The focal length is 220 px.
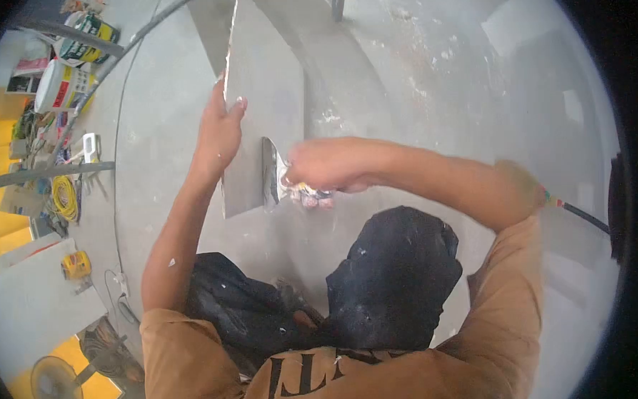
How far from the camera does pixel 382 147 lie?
200mm

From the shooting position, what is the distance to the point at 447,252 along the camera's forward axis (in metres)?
0.25

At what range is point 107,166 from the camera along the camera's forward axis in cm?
66.0

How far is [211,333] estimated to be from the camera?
0.979ft

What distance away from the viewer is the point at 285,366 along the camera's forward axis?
0.837 feet

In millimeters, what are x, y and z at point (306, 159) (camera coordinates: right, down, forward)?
(-12, -42, 228)

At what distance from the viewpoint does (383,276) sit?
234 mm

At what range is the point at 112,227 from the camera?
70.2 cm

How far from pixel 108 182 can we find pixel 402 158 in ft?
3.81

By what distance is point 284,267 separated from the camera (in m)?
0.74

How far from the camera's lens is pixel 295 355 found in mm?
278

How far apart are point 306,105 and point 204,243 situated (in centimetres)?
63.0

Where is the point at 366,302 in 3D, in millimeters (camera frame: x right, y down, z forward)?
(60, 121, 238)

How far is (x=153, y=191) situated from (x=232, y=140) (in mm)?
708

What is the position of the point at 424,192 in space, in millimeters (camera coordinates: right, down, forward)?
(121, -9, 229)
